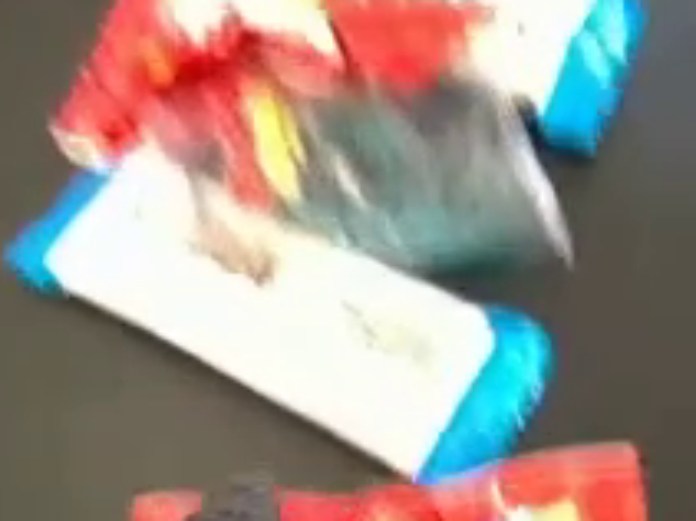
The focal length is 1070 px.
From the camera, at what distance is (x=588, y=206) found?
0.200 m

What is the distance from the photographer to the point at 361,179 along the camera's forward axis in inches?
7.50

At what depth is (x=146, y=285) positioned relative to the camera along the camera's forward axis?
0.616ft

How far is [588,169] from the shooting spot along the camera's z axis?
203mm

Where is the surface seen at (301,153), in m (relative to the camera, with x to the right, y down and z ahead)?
(-0.008, -0.018, 0.188)

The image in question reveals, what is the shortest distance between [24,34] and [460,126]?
93mm

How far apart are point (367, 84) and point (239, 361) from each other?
0.051 meters

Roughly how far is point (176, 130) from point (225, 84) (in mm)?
15

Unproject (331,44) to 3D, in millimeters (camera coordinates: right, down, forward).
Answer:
(-2, -35, 177)

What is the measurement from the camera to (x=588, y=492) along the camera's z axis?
17.2cm

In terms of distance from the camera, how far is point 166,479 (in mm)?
184

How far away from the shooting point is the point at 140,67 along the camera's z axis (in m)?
0.199

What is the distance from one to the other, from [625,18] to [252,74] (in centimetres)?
7.5

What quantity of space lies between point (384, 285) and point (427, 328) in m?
0.011

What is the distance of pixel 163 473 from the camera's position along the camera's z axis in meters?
0.184

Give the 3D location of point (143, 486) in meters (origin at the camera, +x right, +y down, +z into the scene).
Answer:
(-0.035, 0.039, 0.184)

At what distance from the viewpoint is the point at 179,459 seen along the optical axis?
0.185 metres
